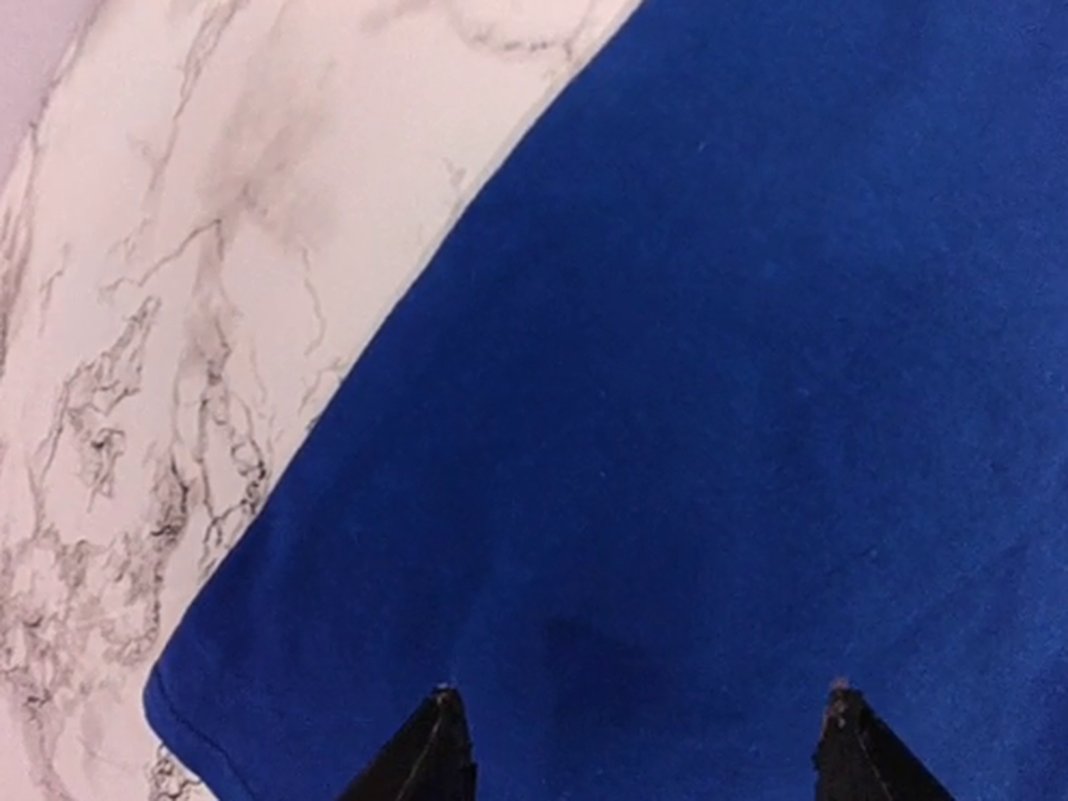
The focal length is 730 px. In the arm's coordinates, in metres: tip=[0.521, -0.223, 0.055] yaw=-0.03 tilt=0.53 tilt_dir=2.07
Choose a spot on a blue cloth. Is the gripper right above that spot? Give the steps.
Blue cloth: pixel (875, 341)
Where the gripper would land: (697, 646)
Offset right in the image ≈ 0.029 m
Offset up in the image ≈ 0.055 m
Image right, in the arm's axes = (cos(yaw), sin(yaw)) = (cos(-0.03), sin(-0.03)) = (1.000, -0.030)
Image up, in the arm's axes = (-sin(yaw), cos(yaw)) = (0.030, 1.000)
Move = offset right × image right + offset up × image up = 0.029 × (1.000, -0.030) + 0.055 × (0.030, 1.000) = (0.031, 0.054) m
New position = tip + move = (0.521, -0.223) + (0.031, 0.054) = (0.552, -0.169) m
Length of the move = √(0.031² + 0.054²) = 0.062 m
Lined up (within 0.02 m)? 0.062 ≥ 0.02, so no
